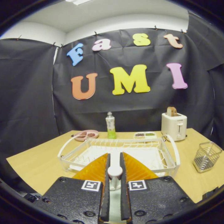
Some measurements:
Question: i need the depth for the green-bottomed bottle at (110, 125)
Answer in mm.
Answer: Roughly 678 mm

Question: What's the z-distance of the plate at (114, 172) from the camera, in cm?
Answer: Roughly 8.3 cm

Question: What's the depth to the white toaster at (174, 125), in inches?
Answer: Roughly 19.2 in

